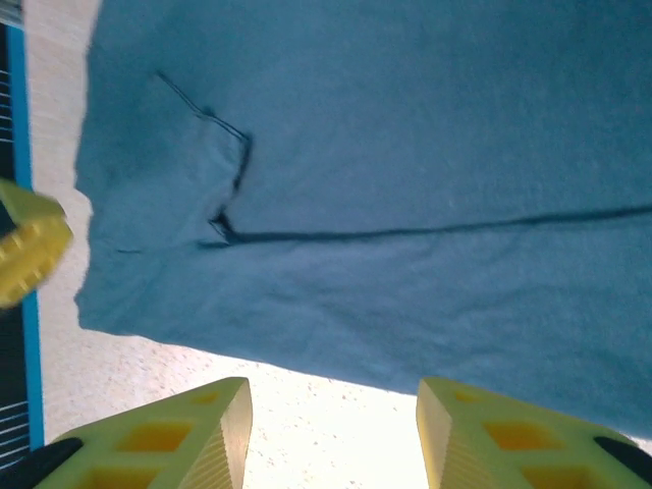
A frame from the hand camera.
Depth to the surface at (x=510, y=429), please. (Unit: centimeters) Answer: About 7.1 centimeters
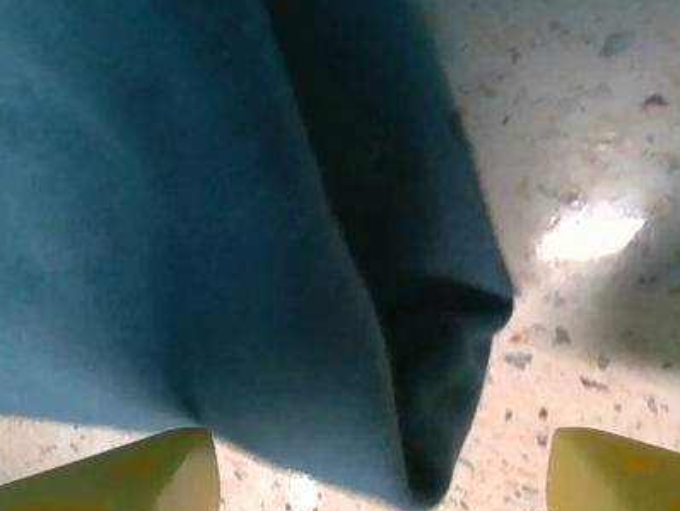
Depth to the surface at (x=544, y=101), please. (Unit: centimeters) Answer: About 7.9 centimeters
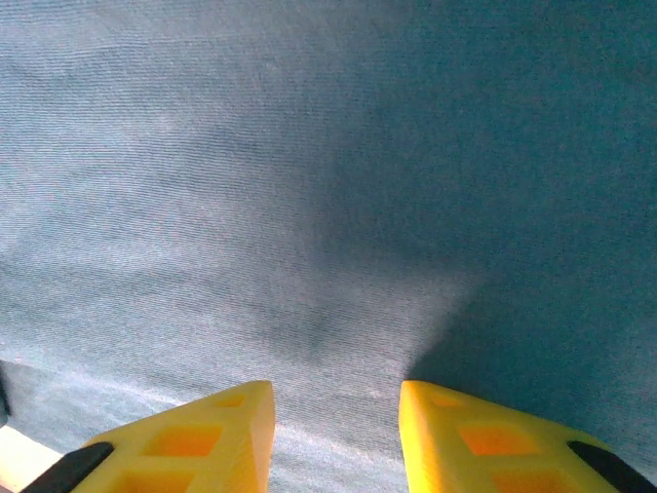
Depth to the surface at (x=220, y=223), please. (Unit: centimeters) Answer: About 9.9 centimeters
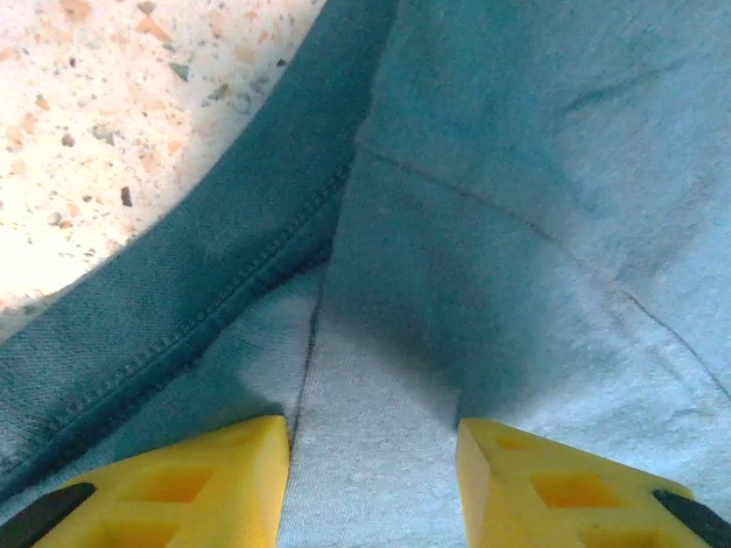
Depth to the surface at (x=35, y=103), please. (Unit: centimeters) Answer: About 7.0 centimeters
